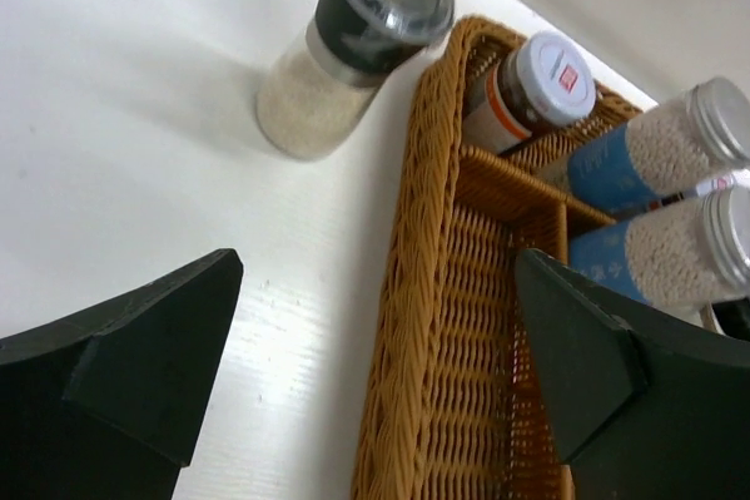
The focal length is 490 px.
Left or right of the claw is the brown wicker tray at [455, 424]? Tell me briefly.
I'd say right.
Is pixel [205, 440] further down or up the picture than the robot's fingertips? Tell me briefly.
In the picture, pixel [205, 440] appears further down.
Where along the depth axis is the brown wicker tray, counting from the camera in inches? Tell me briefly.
Roughly 11.7 inches.
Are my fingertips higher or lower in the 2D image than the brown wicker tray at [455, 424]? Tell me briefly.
In the 2D image, the fingertips appear higher than the brown wicker tray at [455, 424].
